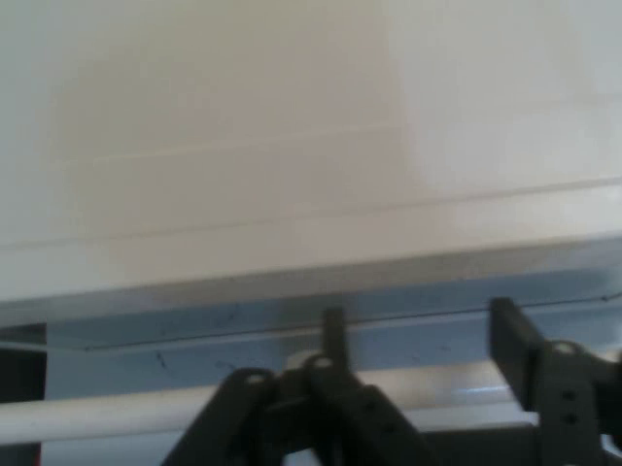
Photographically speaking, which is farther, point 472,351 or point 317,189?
point 472,351

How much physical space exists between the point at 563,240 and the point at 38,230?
193 millimetres

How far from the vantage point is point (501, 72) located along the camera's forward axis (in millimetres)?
222

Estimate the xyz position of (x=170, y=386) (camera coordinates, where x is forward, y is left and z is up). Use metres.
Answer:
(0.520, 0.124, -0.136)

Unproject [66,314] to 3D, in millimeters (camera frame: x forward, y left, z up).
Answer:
(241, 100, -33)

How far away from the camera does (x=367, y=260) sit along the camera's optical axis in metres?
0.211

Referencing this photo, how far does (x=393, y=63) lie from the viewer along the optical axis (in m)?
0.228

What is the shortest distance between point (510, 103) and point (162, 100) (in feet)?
0.441

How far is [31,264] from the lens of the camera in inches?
8.80

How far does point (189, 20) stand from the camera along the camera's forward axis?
244 millimetres

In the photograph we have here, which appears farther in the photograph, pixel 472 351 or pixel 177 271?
pixel 472 351

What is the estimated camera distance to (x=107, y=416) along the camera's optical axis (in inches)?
8.66

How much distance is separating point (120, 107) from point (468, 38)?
0.139 meters

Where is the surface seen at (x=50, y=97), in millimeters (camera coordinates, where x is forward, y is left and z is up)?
(243, 107, 55)

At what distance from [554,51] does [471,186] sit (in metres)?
0.061

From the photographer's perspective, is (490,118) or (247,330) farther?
(247,330)

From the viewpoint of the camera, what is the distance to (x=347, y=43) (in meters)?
0.233

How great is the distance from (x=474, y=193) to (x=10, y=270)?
0.175 m

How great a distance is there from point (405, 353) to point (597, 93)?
0.332 m

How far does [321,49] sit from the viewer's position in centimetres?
23.4

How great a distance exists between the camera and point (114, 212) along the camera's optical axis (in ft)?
0.741
